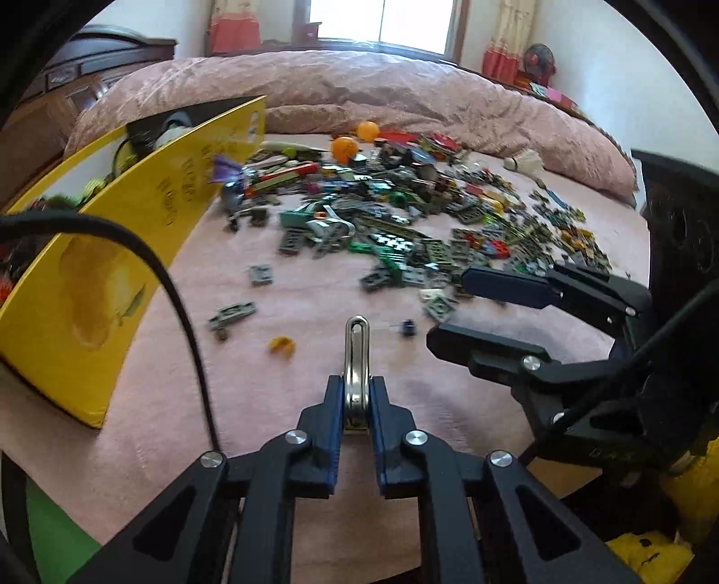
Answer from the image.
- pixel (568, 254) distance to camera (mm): 246
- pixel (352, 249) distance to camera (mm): 199
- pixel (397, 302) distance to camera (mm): 172
